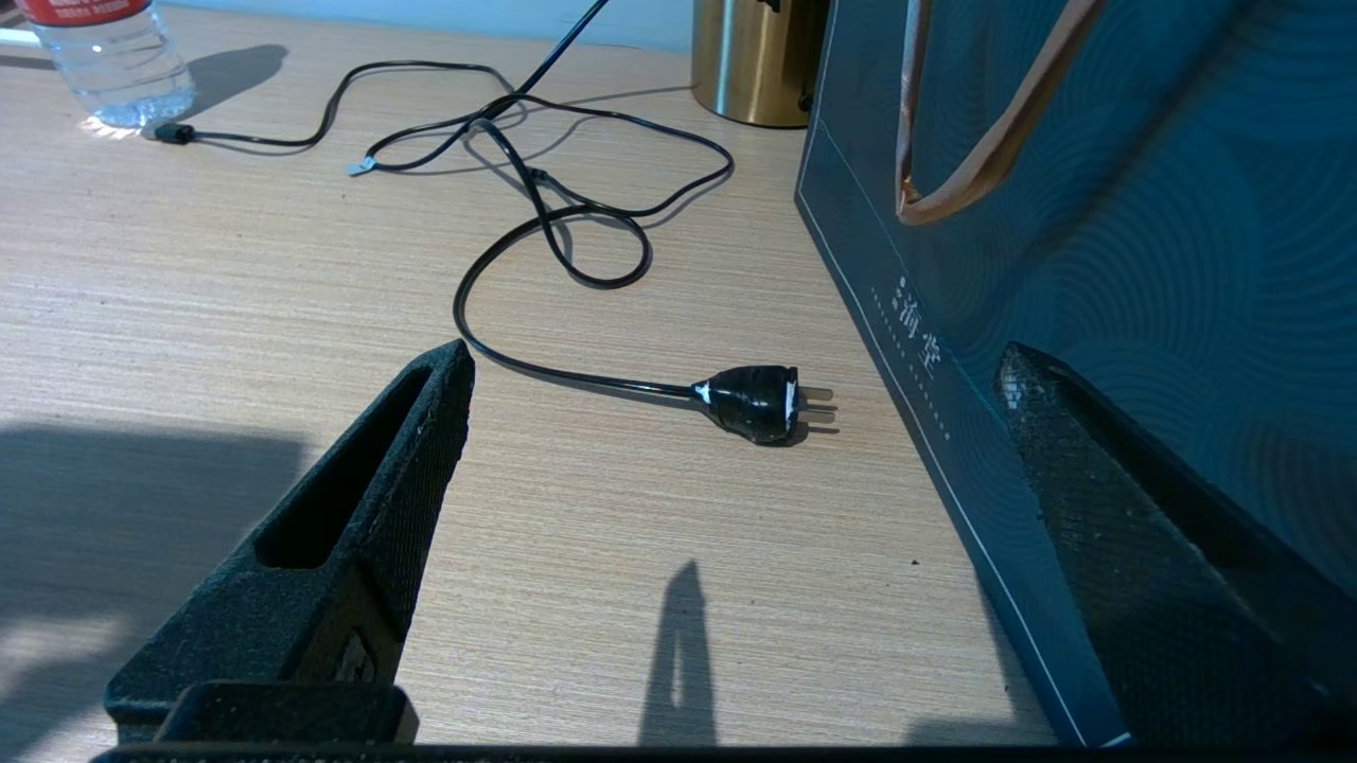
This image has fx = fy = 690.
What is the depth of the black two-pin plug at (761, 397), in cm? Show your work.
Physical size ≈ 3.4 cm
Opposite edges: (761, 366), (761, 444)
Size in the image = 444 - 366 = 78 px
Depth = focal length · physical size / size in the image = 690 · 3.4 / 78 = 30.1 cm
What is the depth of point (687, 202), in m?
0.423
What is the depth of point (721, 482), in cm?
28.3
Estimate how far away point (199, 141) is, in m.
0.443
